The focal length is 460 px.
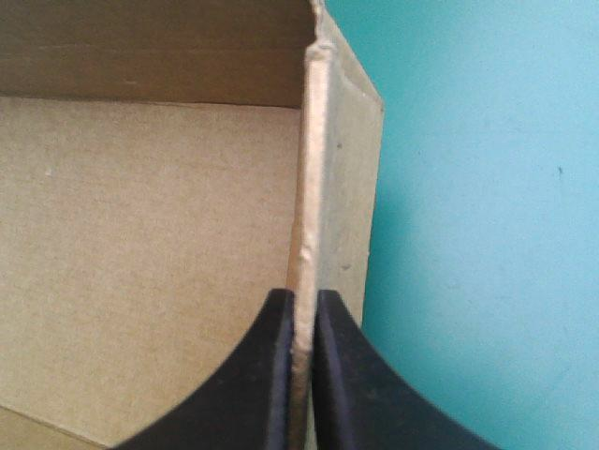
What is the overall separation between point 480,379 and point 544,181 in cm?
9.1

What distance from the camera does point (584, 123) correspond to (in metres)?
0.211

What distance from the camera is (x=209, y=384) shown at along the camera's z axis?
0.077 meters

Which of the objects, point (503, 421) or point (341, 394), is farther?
point (503, 421)

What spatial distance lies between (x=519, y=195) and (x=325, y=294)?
0.451 feet

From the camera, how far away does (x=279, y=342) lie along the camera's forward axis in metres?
0.091

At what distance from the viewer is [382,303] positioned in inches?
8.49

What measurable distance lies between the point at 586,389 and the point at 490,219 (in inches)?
2.98

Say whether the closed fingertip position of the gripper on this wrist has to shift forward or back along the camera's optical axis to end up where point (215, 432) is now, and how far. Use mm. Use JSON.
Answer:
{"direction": "back", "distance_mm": 61}

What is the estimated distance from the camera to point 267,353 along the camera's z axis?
0.087 meters

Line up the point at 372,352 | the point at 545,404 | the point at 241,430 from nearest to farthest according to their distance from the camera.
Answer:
the point at 241,430 → the point at 372,352 → the point at 545,404

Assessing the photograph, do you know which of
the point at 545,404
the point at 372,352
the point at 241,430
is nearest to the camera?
the point at 241,430

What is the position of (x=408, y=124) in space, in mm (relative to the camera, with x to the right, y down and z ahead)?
(56, -40, 238)

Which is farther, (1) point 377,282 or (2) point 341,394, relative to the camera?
(1) point 377,282

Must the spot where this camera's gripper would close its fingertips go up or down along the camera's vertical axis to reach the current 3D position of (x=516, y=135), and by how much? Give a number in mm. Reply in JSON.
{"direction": "up", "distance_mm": 64}

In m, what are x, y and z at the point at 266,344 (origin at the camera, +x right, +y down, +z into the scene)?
(-0.006, 0.027, 0.090)

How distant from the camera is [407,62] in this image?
248 mm

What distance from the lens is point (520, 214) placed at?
208 mm

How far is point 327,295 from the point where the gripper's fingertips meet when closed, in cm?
1.4

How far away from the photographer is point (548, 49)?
0.226 m

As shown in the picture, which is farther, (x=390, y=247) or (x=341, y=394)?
(x=390, y=247)

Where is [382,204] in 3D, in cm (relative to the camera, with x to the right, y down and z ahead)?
(4.2, 0.1, 23.0)

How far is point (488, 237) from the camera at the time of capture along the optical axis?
21.0 centimetres

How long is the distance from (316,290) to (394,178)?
13.8cm

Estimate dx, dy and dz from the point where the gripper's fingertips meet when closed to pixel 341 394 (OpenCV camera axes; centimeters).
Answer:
(0.5, -0.2, -4.8)

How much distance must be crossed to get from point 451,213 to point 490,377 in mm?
72
